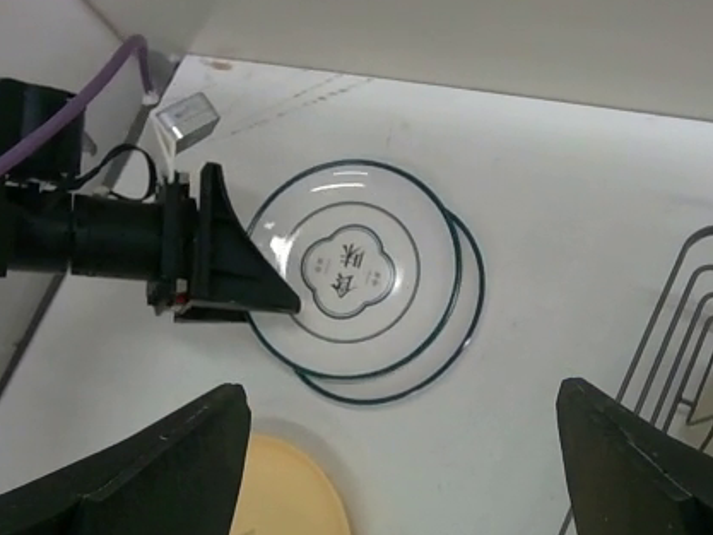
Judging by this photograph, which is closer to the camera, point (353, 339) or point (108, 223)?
point (108, 223)

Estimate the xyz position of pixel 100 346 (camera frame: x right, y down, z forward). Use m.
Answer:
(-0.241, 0.075, 0.663)

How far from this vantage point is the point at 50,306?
0.714 meters

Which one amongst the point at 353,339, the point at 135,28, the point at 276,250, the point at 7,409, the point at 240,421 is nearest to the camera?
the point at 240,421

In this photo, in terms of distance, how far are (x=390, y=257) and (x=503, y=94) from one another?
177mm

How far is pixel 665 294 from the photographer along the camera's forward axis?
1.518ft

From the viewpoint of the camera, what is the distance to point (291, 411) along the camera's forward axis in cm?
55.0

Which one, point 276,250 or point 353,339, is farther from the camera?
point 276,250

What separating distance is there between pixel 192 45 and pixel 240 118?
0.412 feet

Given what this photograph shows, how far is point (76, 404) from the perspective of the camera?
0.646 meters

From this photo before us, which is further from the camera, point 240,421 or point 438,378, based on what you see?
point 438,378

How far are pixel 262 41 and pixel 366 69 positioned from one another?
117 millimetres

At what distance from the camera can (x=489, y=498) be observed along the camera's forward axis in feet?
1.503

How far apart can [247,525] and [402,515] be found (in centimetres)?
12.6

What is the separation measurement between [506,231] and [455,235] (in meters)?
0.041

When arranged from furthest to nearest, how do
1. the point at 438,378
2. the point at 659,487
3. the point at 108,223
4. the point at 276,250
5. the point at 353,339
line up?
the point at 276,250 → the point at 353,339 → the point at 438,378 → the point at 108,223 → the point at 659,487

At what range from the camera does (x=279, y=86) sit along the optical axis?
71.1cm

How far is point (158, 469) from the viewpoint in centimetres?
10.1

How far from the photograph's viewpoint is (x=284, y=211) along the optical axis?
63.7 cm

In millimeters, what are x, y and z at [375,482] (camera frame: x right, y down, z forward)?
(14, 161, 497)

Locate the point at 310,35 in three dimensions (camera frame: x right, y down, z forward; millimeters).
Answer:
(-41, -215, 648)

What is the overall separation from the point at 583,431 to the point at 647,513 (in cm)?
3.6

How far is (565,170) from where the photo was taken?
538 mm
